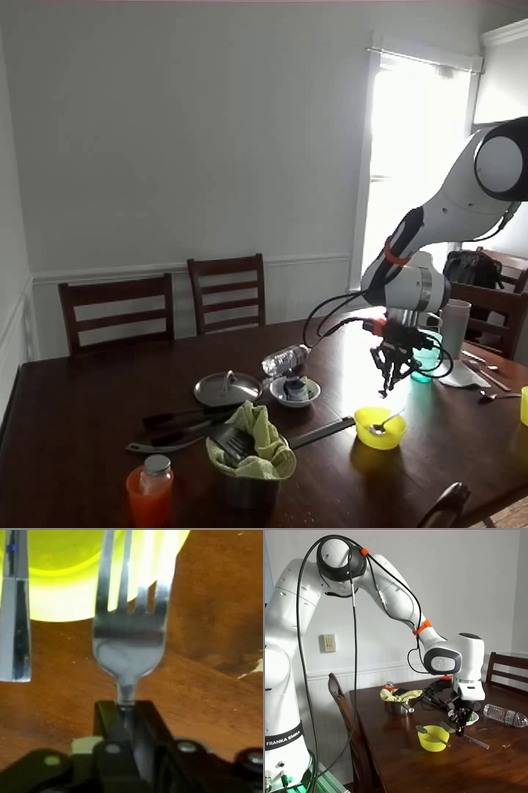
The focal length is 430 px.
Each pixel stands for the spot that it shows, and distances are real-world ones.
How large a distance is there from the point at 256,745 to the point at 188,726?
0.046 m

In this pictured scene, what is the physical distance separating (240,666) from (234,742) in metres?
0.047

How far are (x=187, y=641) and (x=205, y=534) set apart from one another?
5.8 cm

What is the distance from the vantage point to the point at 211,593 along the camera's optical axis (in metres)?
0.254

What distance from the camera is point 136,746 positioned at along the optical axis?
0.157 metres

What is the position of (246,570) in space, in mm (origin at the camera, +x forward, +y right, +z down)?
(256, 61, -50)

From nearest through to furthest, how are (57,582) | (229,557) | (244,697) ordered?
(57,582), (229,557), (244,697)

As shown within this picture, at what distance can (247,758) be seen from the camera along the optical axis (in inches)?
5.01

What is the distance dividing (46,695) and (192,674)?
0.281ft

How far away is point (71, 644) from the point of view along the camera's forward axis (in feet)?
0.790

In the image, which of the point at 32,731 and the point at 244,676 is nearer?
the point at 32,731

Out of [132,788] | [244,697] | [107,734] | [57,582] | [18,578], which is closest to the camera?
[132,788]

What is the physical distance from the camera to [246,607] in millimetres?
261

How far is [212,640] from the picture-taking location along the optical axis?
0.260 meters

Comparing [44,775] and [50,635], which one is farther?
[50,635]

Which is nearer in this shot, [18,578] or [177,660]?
[18,578]

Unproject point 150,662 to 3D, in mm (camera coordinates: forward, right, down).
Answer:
(170, 7, 1)

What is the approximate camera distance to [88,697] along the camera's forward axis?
0.819 ft

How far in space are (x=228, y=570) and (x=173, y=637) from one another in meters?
0.046

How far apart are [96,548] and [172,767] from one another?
14.1 cm

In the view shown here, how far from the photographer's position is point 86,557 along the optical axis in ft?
0.754

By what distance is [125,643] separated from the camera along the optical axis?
0.168 metres

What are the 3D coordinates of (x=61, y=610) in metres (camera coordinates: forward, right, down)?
(0.198, -0.032, -0.024)
